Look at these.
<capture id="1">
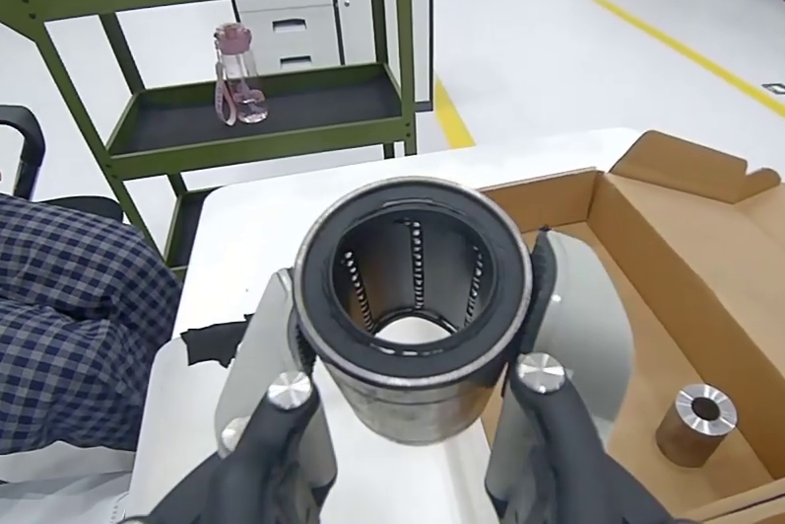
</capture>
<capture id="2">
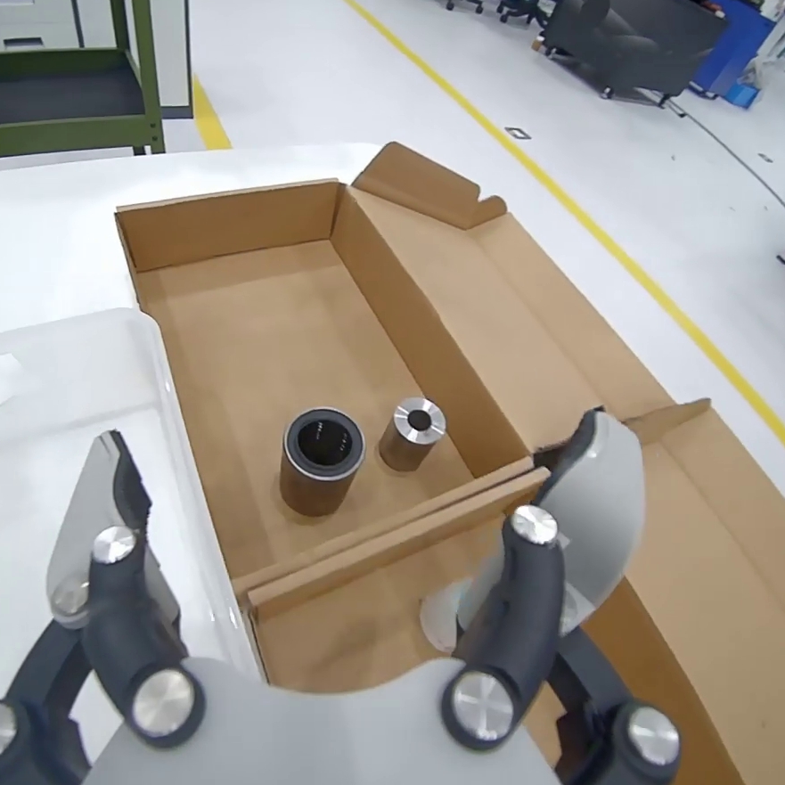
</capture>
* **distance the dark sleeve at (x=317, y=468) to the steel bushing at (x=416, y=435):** 0.08 m
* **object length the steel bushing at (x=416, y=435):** 0.06 m
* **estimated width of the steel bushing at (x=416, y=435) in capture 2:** 0.04 m
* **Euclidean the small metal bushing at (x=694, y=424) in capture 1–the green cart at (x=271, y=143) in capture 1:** 0.91 m
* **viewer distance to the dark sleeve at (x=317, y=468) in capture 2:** 0.26 m
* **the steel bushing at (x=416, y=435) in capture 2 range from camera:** 0.30 m
